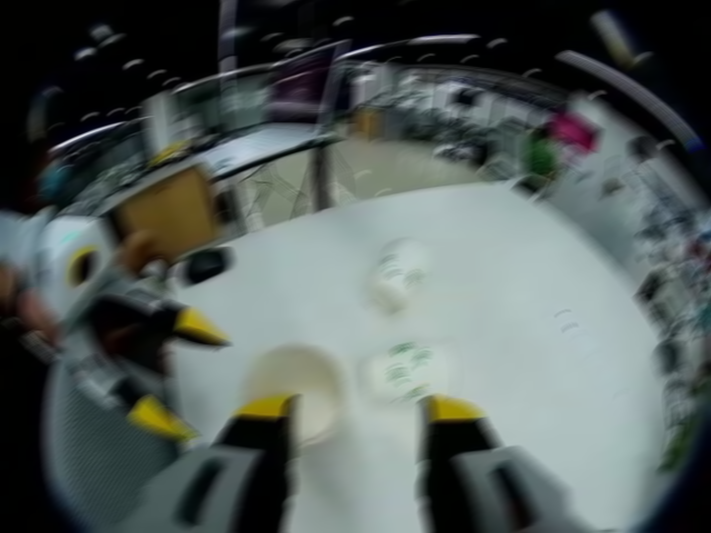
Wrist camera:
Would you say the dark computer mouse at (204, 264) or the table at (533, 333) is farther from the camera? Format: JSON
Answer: {"estimate": "dark computer mouse"}
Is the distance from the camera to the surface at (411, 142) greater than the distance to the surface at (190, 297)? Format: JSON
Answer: {"estimate": true}
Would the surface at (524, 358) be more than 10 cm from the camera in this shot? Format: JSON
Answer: {"estimate": true}
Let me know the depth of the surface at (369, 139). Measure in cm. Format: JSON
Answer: {"estimate_cm": 404.4}
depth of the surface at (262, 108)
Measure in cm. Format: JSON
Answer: {"estimate_cm": 396.1}
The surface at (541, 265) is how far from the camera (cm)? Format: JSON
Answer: {"estimate_cm": 40.4}
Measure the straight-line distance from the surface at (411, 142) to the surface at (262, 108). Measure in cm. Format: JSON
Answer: {"estimate_cm": 352.9}
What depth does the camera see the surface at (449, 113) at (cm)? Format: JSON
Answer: {"estimate_cm": 379.1}
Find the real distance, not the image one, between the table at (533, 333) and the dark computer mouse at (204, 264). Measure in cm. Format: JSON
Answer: {"estimate_cm": 55.4}
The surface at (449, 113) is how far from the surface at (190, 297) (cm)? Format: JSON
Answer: {"estimate_cm": 559.7}
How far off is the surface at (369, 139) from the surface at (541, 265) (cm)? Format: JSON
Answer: {"estimate_cm": 464.4}
